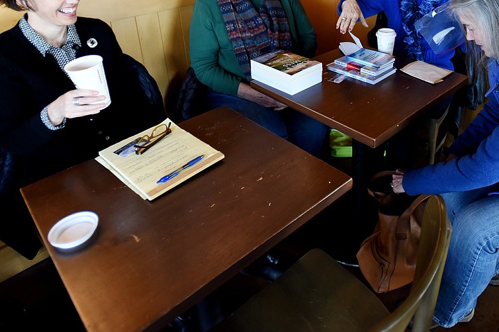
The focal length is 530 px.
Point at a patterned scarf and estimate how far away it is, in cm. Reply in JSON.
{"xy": [251, 21], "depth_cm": 184.6}
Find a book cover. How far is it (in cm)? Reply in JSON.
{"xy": [284, 64], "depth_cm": 155.9}
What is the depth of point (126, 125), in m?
1.576
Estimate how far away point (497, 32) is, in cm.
121.5
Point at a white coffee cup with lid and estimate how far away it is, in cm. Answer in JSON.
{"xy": [89, 75], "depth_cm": 111.2}
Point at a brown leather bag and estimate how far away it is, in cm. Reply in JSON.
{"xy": [392, 242], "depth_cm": 142.9}
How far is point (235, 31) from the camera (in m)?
1.812
